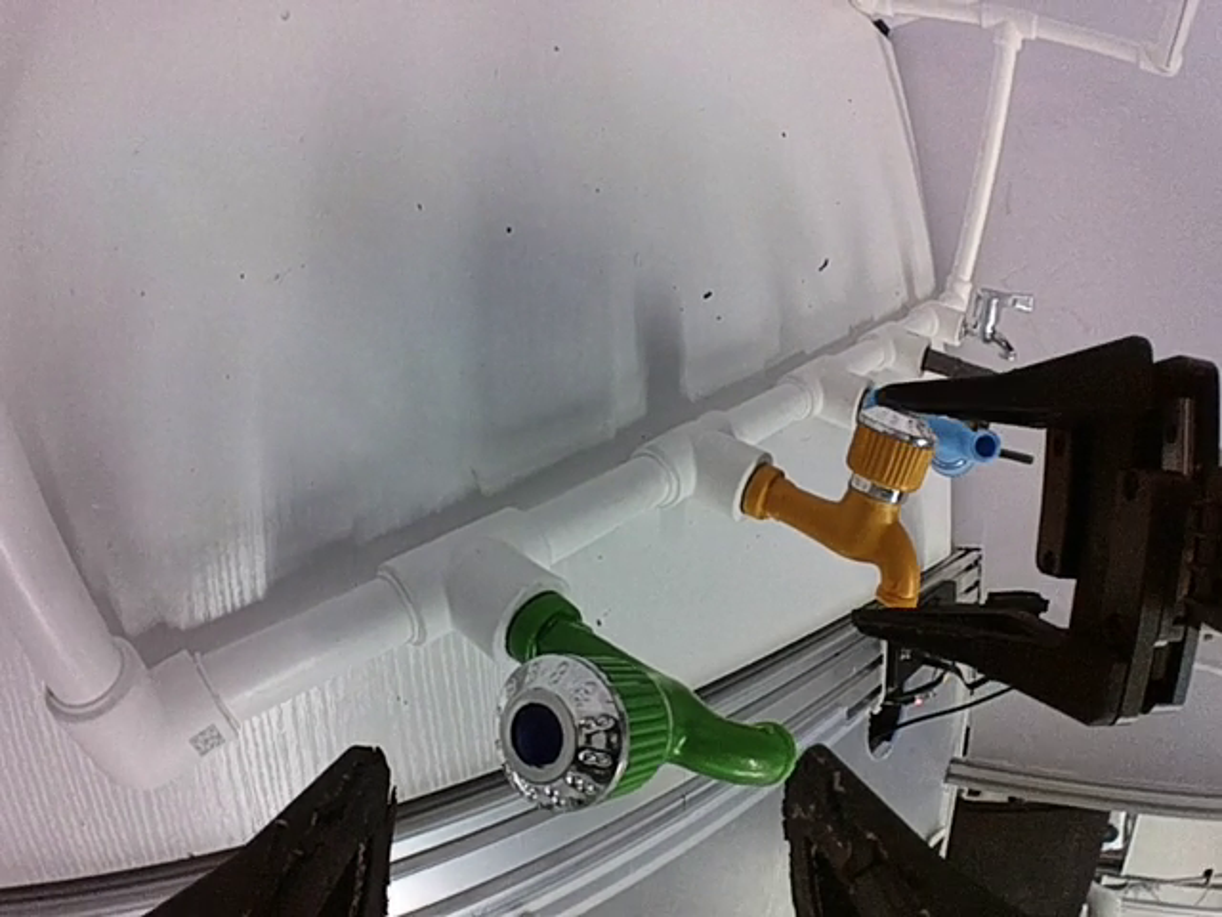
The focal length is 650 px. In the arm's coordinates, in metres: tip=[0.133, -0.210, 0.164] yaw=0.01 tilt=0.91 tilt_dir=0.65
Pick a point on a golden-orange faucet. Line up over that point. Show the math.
Golden-orange faucet: pixel (860, 526)
Where the gripper would land: (290, 621)
Gap right in the image ≈ 0.209 m
Gap up in the image ≈ 0.026 m
Image right, in the arm's axes = (cos(yaw), sin(yaw)) = (cos(0.01), sin(0.01)) = (1.000, 0.010)
Image up, in the arm's axes = (-sin(yaw), cos(yaw)) = (-0.010, 1.000)
Move = gap right · image right + gap up · image up = 0.209 · (1.000, 0.010) + 0.026 · (-0.010, 1.000) = (0.209, 0.028) m
Target = tip + move = (0.133, -0.210) + (0.209, 0.028) = (0.342, -0.182) m
Length of the move = √(0.209² + 0.028²) = 0.211 m
Lined up already (within 0.02 m)? 0.211 ≥ 0.02, so no
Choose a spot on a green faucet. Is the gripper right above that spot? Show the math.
Green faucet: pixel (592, 717)
Where the gripper would land: (290, 621)
Gap right in the image ≈ 0.027 m
Gap up in the image ≈ -0.004 m
Image right, in the arm's axes = (cos(yaw), sin(yaw)) = (cos(0.01), sin(0.01)) = (1.000, 0.010)
Image up, in the arm's axes = (-sin(yaw), cos(yaw)) = (-0.010, 1.000)
Move = gap right · image right + gap up · image up = 0.027 · (1.000, 0.010) + (-0.004) · (-0.010, 1.000) = (0.027, -0.004) m
Target = tip + move = (0.133, -0.210) + (0.027, -0.004) = (0.160, -0.214) m
Length of the move = √(0.027² + (-0.004)²) = 0.027 m
Lined up (within 0.02 m)? 0.027 ≥ 0.02, so no
